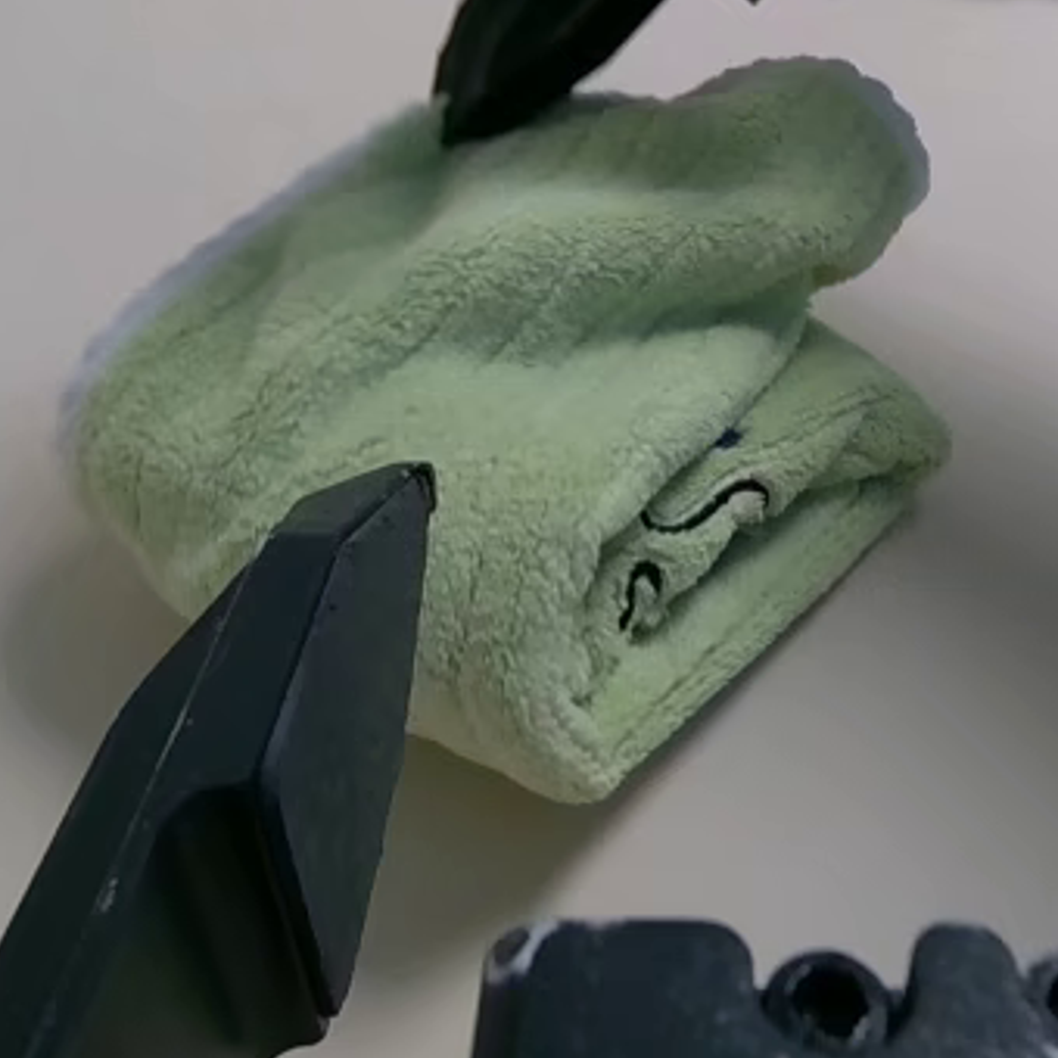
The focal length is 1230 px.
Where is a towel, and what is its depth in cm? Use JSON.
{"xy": [555, 315], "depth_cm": 21.9}
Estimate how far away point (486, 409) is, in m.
0.208
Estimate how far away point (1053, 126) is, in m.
0.411
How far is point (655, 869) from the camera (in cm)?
22.3
